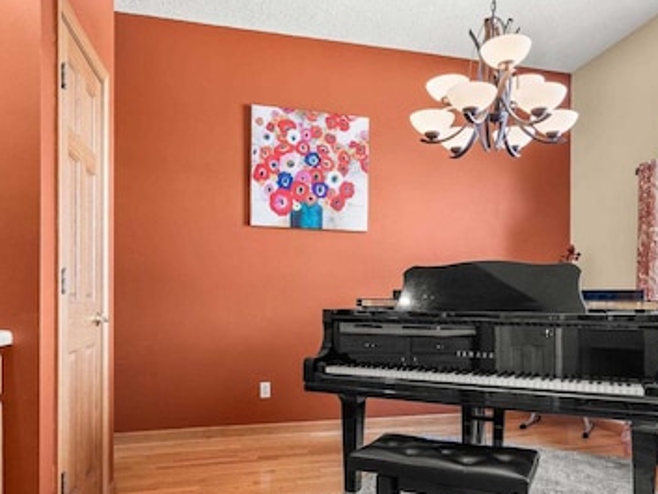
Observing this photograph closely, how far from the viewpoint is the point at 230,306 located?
154 inches

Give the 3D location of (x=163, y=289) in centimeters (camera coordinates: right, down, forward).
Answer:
(-115, 32, 383)

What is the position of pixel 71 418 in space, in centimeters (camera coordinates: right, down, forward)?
(-100, 69, 214)

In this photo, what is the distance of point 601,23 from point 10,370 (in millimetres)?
4074

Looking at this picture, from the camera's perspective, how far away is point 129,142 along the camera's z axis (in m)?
3.87

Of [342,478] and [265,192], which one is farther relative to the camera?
[265,192]

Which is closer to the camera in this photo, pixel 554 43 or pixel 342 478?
pixel 342 478

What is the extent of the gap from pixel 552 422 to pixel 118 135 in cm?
389

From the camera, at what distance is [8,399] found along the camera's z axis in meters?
1.82

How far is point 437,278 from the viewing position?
251 cm

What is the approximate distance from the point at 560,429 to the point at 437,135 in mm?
2580

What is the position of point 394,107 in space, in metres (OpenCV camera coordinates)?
(0.54, -1.09, 4.25)

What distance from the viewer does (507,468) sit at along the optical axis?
163cm

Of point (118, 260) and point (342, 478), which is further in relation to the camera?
point (118, 260)

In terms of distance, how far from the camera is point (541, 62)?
440 centimetres

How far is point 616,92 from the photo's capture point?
403 centimetres

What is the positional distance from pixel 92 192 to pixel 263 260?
5.16 ft

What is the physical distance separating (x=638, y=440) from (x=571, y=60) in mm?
3480

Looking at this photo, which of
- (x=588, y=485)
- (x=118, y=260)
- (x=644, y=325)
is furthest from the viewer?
(x=118, y=260)

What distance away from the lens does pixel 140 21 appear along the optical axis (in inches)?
156

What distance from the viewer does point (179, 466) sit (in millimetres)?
3189

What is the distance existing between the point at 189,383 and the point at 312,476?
1253mm

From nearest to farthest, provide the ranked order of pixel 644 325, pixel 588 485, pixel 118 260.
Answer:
pixel 644 325, pixel 588 485, pixel 118 260
